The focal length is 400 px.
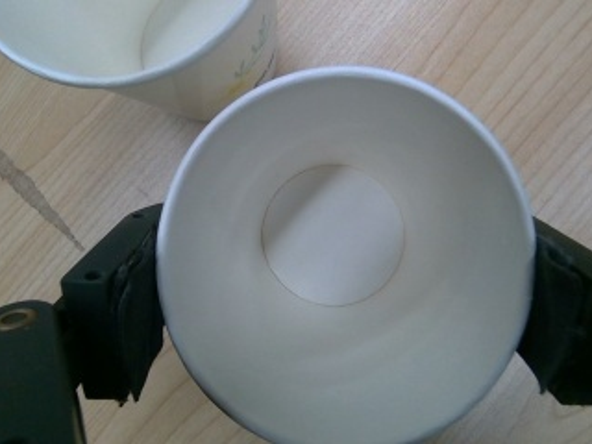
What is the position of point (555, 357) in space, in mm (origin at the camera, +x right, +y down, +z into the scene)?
(46, 24, 72)

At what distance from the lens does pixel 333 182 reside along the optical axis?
13.8 cm

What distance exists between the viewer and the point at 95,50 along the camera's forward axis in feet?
0.398

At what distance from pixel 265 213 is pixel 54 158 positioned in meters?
0.093

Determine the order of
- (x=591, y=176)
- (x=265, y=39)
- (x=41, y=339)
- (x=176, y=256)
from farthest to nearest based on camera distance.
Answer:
(x=591, y=176) → (x=265, y=39) → (x=176, y=256) → (x=41, y=339)

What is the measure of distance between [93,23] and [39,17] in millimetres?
29

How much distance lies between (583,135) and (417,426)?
0.129m

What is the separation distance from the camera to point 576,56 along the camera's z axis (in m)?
0.148

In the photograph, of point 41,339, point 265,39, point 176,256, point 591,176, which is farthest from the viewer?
point 591,176

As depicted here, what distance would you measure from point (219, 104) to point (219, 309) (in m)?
0.065

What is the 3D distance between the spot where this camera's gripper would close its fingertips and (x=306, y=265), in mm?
31

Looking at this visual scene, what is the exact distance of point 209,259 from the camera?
0.094 metres

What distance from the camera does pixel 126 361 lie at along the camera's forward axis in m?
0.069

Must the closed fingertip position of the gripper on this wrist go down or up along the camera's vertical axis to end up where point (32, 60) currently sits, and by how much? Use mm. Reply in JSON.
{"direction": "up", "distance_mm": 34}

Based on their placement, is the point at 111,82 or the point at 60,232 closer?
the point at 111,82

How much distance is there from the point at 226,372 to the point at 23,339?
0.122 feet

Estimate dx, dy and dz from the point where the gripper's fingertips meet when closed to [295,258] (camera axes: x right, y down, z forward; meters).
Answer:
(-0.007, 0.011, 0.029)

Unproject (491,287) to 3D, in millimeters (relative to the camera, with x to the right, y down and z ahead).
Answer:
(41, 14, 87)

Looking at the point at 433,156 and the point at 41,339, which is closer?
the point at 41,339

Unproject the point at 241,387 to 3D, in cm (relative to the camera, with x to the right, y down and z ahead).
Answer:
(-1.1, 3.3, 8.1)

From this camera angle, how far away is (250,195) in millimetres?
115

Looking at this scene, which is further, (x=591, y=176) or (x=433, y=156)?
(x=591, y=176)

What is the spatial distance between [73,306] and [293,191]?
0.282 ft

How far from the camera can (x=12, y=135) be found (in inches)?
6.34

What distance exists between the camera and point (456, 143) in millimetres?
84

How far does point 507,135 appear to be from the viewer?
15.0 centimetres

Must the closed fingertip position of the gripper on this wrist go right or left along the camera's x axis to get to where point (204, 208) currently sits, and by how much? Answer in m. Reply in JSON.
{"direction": "left", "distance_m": 0.027}
